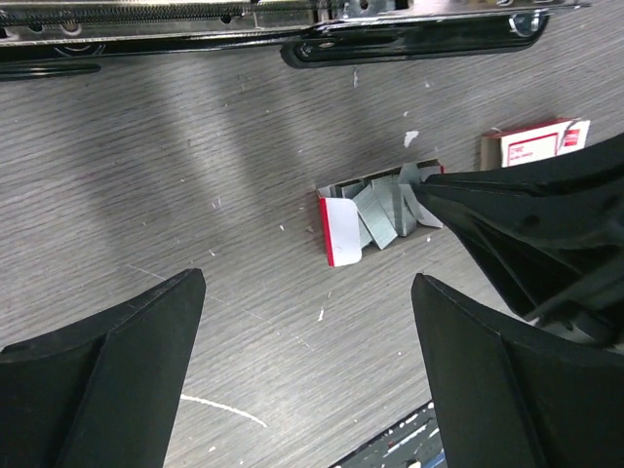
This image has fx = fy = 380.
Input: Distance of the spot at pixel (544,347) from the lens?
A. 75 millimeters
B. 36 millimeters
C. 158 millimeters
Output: A.
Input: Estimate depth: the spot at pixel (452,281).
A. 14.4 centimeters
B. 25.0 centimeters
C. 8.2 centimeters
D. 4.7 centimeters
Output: B.
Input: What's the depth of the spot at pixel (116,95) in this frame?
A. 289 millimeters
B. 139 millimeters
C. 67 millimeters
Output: B.
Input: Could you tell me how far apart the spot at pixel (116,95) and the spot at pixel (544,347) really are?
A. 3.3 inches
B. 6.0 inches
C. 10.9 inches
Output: B.
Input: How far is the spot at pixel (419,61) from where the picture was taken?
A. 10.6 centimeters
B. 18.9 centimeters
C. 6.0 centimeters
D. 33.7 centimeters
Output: B.
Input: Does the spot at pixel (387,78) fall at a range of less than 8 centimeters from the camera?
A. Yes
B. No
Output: B.
